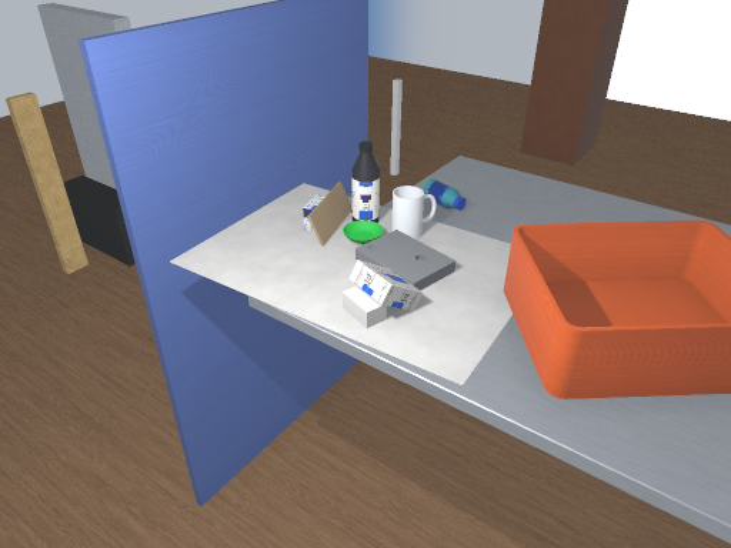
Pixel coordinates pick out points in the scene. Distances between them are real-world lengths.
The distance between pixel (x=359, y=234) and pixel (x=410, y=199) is 14.4 centimetres.
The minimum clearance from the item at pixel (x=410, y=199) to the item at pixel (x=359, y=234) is 2.2 centimetres.
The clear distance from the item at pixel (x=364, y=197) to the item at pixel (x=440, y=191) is 13.7 centimetres.
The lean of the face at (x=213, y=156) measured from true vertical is 0 deg.
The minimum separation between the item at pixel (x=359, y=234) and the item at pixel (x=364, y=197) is 1.1 centimetres.
